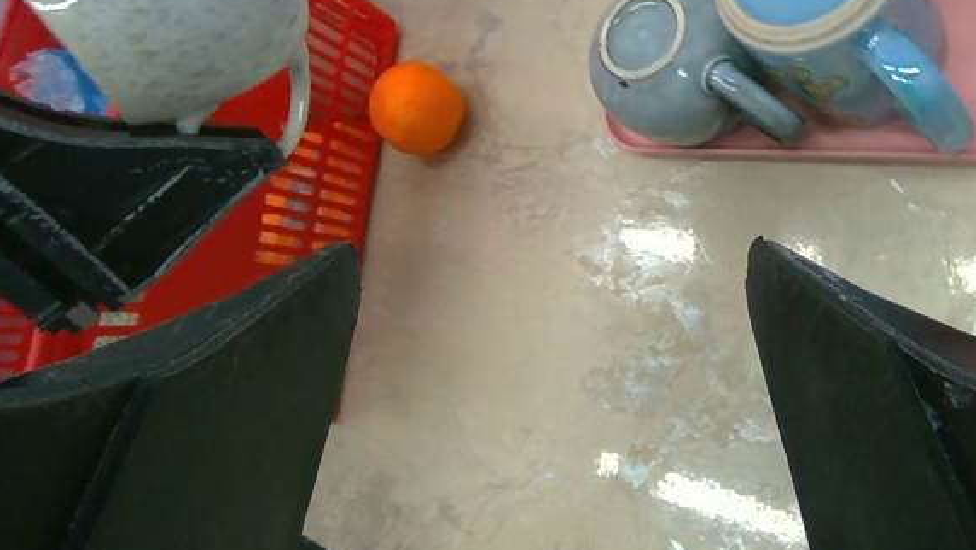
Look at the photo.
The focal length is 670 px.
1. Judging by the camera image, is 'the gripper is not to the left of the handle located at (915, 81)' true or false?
False.
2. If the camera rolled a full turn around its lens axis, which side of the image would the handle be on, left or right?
Right.
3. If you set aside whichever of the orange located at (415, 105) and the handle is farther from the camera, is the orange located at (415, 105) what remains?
No.
